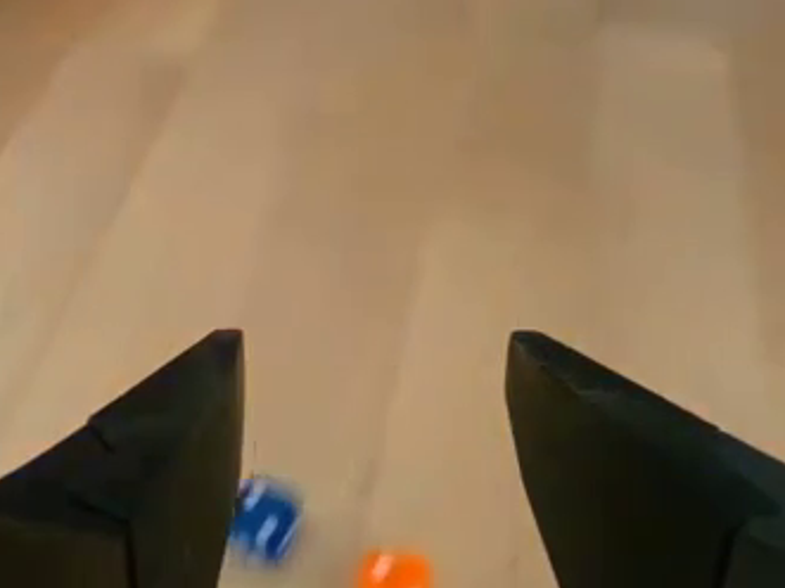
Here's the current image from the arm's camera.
Prompt: If a flashlight at the small blue die seen at (x=269, y=508) were aimed straight at the small orange die seen at (x=394, y=570), which way across the photo would its beam point, right or left?
Response: right

Prompt: Which direction, right or left in the image, do you nudge the small orange die seen at (x=394, y=570) to move it farther from the small blue die seen at (x=269, y=508)?
Response: right

